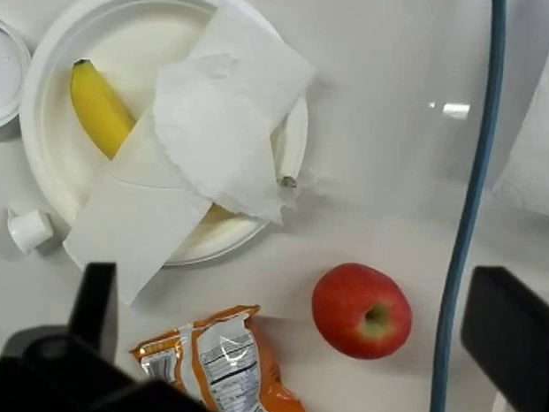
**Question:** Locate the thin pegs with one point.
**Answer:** I can't tell, because I don't see any thin pegs.

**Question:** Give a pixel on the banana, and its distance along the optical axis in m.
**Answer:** [97, 109], 0.484 m

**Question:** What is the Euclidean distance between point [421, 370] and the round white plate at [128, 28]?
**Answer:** 0.371 m

